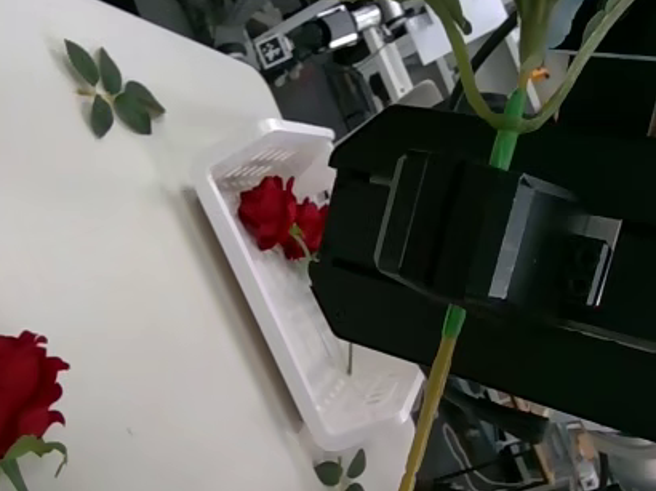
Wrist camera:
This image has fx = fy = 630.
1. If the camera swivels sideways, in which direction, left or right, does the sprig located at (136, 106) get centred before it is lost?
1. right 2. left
2
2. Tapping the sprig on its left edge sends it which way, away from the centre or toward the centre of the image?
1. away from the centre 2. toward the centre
2
